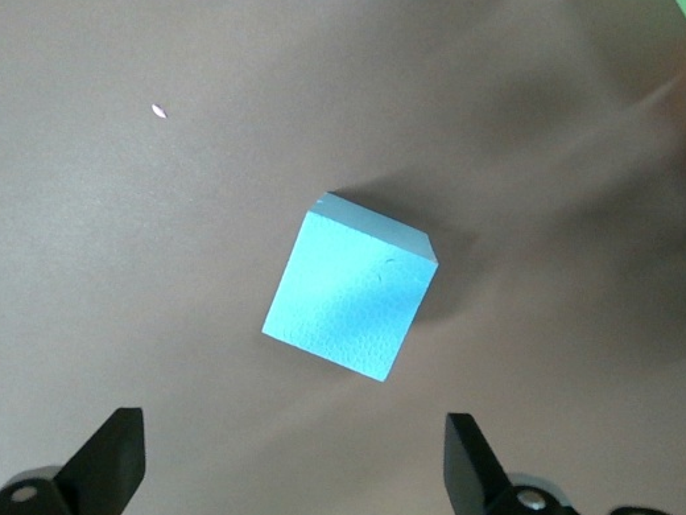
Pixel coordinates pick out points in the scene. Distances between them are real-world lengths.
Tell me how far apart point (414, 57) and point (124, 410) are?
201 mm

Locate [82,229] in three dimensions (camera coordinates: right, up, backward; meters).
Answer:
(-0.147, 0.016, -0.283)

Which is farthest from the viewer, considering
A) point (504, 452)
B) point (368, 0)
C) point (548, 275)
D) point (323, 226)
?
point (504, 452)

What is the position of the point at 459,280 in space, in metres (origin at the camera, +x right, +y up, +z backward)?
(0.062, -0.012, -0.274)

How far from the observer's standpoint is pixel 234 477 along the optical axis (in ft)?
1.034

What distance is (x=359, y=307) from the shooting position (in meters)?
0.217

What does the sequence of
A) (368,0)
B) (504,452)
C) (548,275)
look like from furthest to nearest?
1. (504,452)
2. (548,275)
3. (368,0)

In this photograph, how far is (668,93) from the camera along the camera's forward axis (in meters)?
0.245

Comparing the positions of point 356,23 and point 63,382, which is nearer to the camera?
point 356,23

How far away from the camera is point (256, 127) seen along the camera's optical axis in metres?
0.262

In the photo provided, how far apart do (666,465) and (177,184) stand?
1.023ft

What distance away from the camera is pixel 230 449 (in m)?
0.311

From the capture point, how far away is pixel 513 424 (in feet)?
0.957

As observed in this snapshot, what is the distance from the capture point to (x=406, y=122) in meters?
0.257

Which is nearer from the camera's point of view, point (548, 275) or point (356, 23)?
point (356, 23)

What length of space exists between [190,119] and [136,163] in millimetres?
39

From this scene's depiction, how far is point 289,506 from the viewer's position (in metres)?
0.317

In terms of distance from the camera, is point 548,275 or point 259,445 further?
point 259,445

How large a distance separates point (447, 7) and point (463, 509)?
215mm

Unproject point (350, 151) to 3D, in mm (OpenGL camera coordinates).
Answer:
(4, 55, -262)

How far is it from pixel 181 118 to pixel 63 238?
0.326ft

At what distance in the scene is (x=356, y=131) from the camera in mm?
259

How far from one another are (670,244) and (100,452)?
0.884 feet
